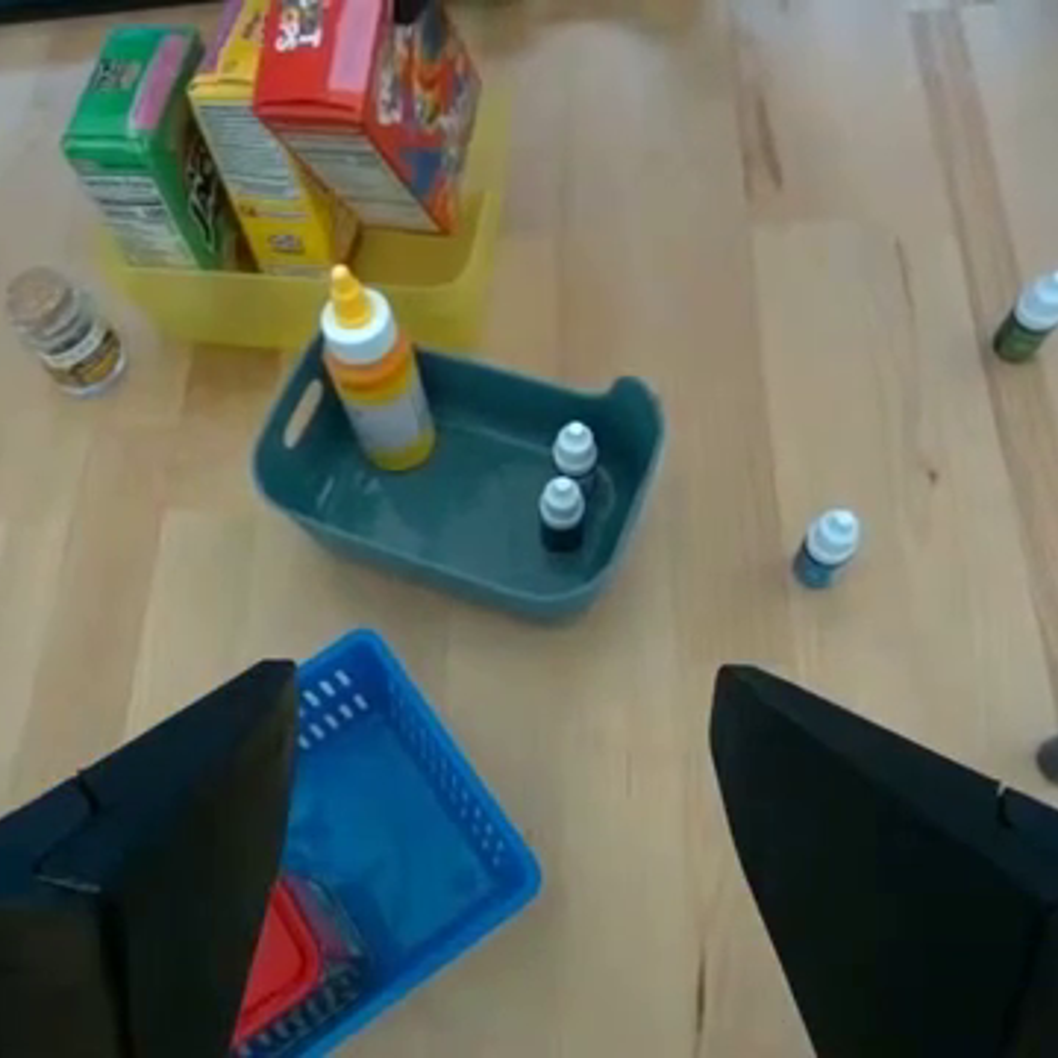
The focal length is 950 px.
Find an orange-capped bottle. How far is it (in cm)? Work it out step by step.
Pixel: (368, 374)
Opposite edges: (333, 384), (412, 351)
Size in the image = sqrt((412 - 333)^2 + (384 - 351)^2) = 86 px
True size: about 3.4 cm
Distance from the camera = focal length * true size / size in the image = 950 * 3.4 / 86 = 37.6 cm
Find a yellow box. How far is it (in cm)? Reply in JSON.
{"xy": [251, 163], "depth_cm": 41.6}
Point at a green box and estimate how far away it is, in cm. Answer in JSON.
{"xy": [139, 133], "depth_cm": 38.8}
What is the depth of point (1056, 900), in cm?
5.8
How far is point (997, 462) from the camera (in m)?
0.404
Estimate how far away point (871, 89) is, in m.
0.497
